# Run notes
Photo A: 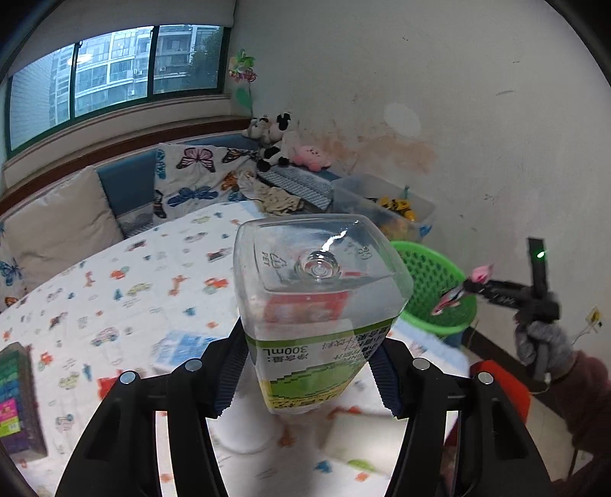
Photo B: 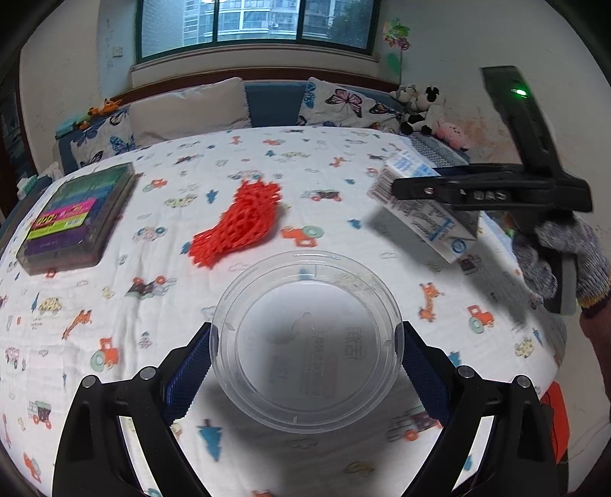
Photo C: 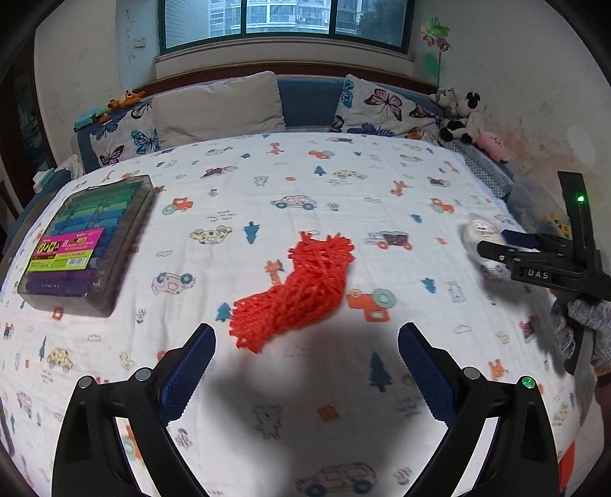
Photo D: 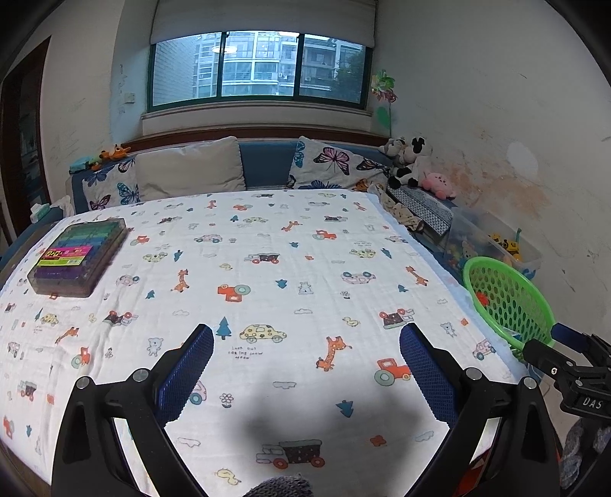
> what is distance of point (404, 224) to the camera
44.7 inches
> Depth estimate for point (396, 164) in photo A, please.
39.9 inches
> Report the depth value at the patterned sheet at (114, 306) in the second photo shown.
6.8 inches
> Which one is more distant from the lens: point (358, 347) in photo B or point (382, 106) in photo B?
point (382, 106) in photo B
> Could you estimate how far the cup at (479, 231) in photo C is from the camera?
9.6 inches
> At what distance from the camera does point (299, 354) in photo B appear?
4.6 inches
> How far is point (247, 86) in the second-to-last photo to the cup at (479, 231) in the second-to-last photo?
39.8 inches
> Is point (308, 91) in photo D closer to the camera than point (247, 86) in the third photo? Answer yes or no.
no
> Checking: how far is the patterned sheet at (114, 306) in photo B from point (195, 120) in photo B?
39.7 inches
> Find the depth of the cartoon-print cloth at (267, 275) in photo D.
13.3 inches
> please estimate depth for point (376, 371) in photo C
6.3 inches
